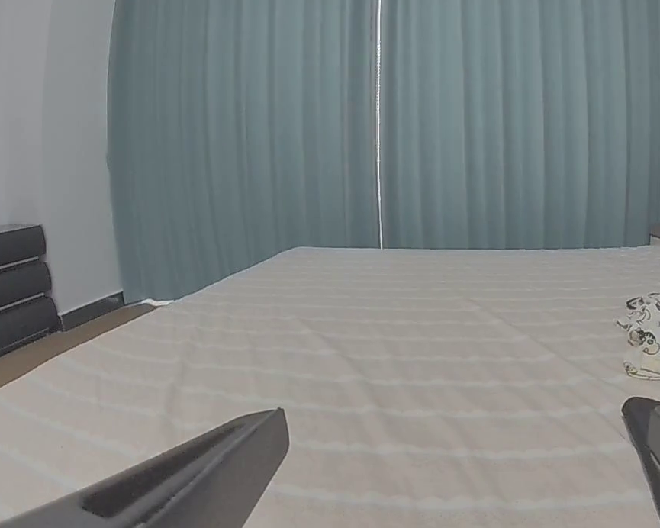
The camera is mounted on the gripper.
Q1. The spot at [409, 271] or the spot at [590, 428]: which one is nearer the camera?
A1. It looks like the spot at [590, 428] is nearer.

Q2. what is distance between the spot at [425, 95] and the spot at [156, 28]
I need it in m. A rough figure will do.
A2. Straight line: 1.6 meters.

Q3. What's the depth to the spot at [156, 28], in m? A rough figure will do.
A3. Close to 2.1 meters.

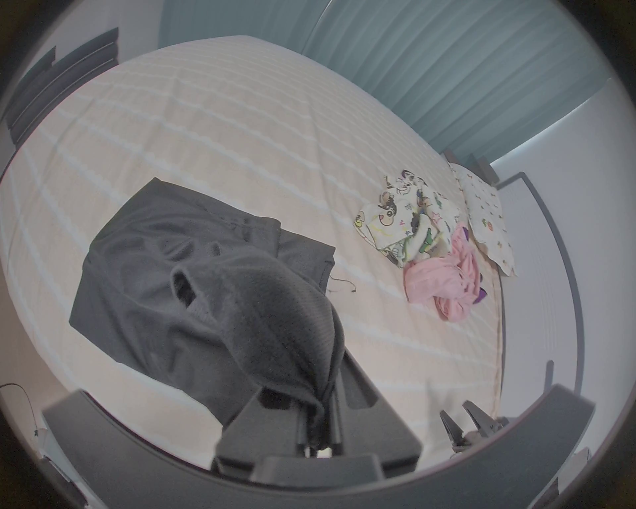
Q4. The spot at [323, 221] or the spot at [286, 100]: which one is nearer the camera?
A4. It looks like the spot at [323, 221] is nearer.

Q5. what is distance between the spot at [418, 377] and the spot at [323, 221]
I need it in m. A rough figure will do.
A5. Straight line: 0.3 meters.

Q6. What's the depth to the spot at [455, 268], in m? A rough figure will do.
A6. Close to 0.3 meters.

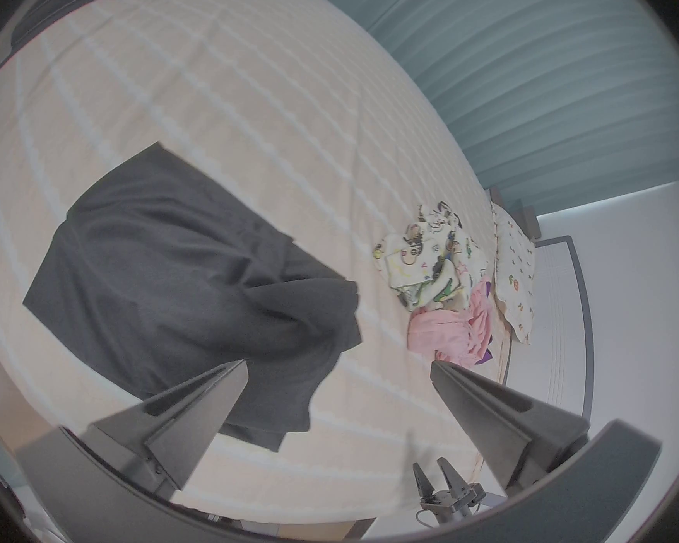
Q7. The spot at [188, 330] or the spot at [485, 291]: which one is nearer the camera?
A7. It looks like the spot at [188, 330] is nearer.

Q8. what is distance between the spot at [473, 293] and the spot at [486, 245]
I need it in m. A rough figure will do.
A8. Straight line: 0.4 meters.

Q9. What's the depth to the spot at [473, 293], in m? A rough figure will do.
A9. Close to 0.4 meters.

